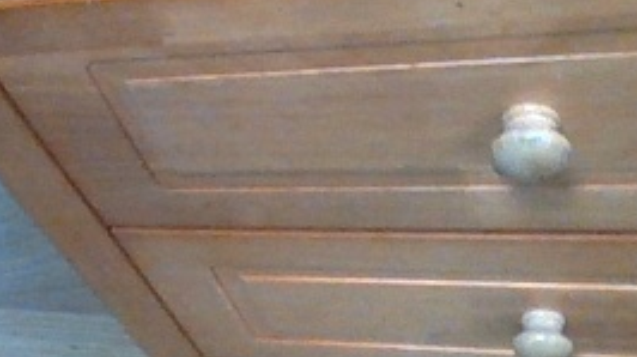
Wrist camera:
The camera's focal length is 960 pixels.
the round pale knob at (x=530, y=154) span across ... 0.023 m
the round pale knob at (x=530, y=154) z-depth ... 0.299 m
